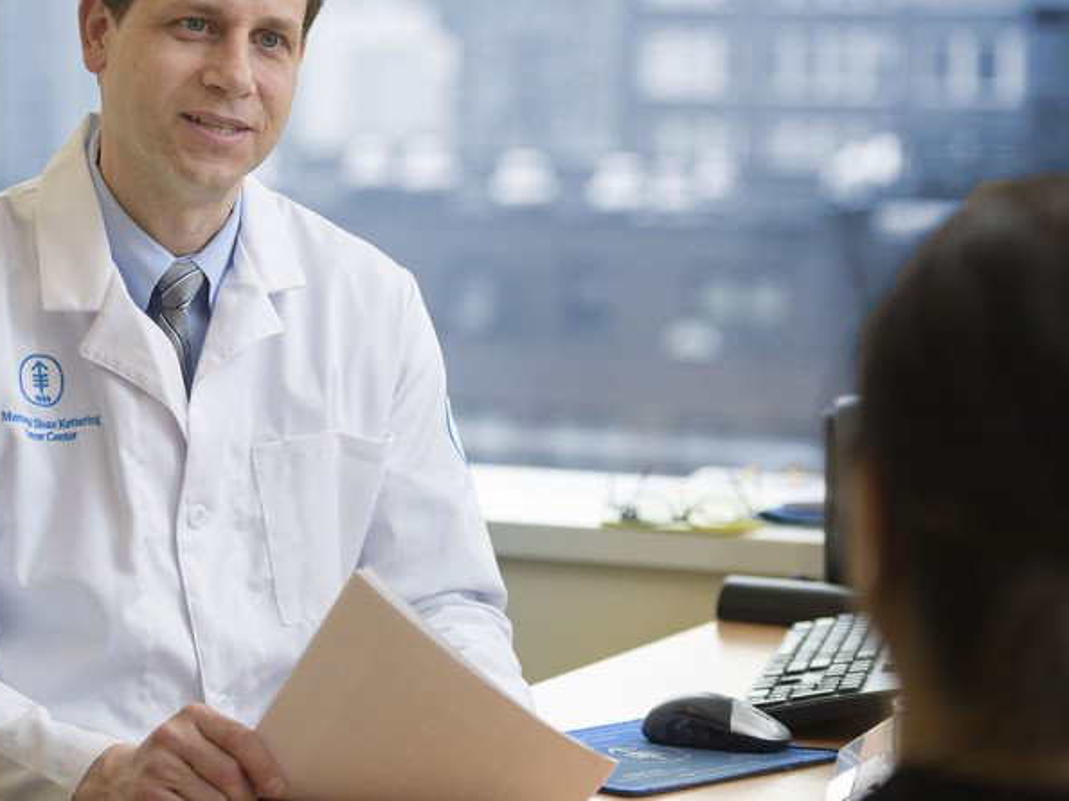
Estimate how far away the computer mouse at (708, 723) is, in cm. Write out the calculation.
Edges: (642, 720), (790, 731)
Actual span ≈ 10.3 cm
Span in pixels = √((790 - 642)² + (731 - 720)²) = 148 px
Focal length ≈ 3350 px
Depth = focal length · actual span / span in pixels = 3350 · 10.3 / 148 = 233.1 cm
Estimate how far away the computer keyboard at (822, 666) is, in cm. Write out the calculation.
Edges: (748, 693), (895, 693)
Actual span ≈ 10.6 cm
Span in pixels = 895 - 748 = 147 px
Depth = focal length · actual span / span in pixels = 3350 · 10.6 / 147 = 241.6 cm
